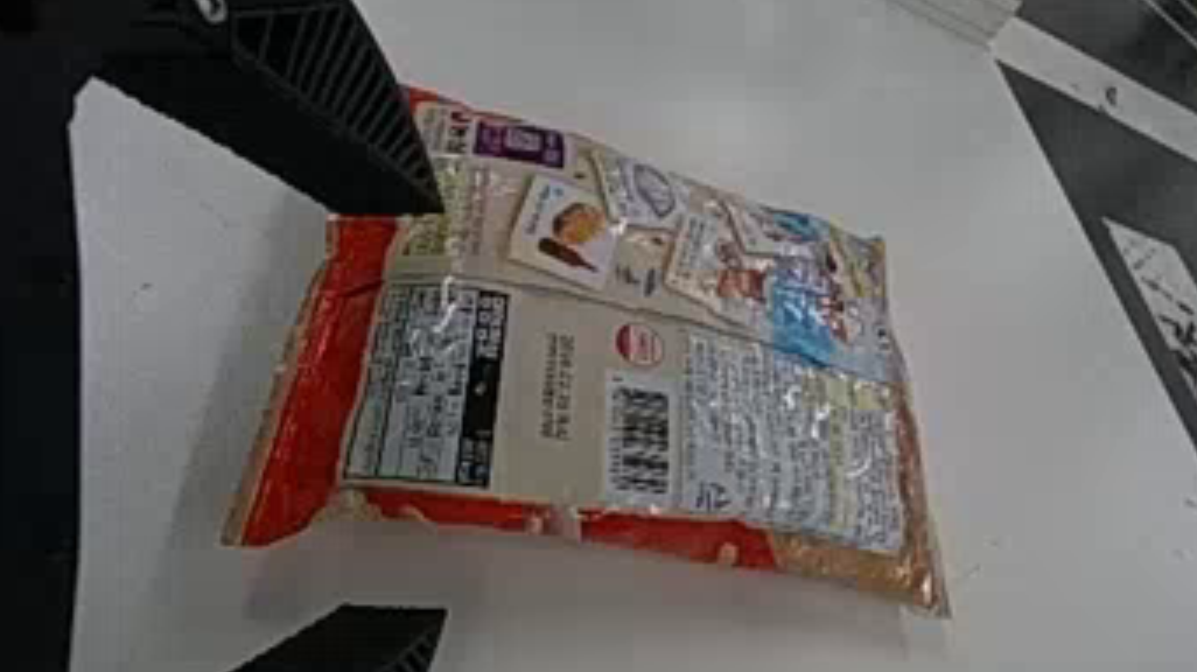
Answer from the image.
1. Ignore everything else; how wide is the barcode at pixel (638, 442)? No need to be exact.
Roughly 2 cm.
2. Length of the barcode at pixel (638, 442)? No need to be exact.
Roughly 4 cm.
